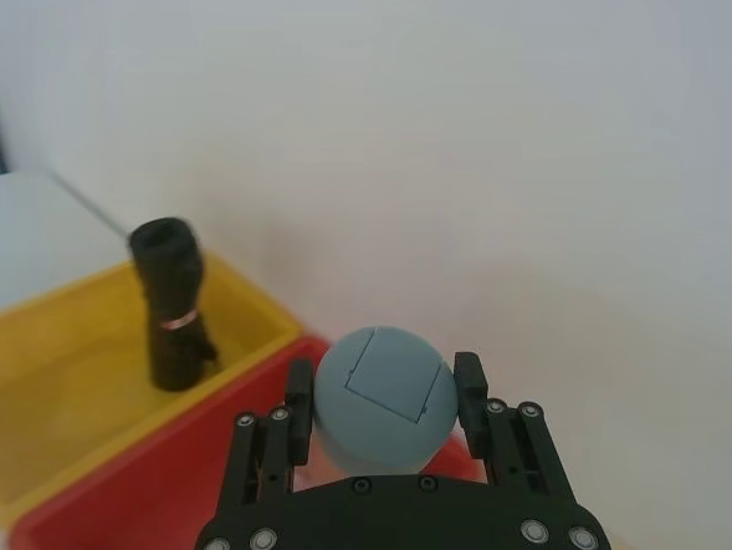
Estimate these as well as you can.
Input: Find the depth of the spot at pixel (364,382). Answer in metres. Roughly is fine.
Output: Around 0.16 metres
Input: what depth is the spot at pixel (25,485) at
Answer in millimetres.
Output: Around 348 millimetres
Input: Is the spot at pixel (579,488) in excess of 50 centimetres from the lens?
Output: No
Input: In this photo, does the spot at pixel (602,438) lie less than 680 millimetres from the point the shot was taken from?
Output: Yes
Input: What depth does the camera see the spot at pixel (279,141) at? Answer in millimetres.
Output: Around 365 millimetres
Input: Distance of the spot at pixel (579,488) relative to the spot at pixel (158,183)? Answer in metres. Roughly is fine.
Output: Around 0.46 metres
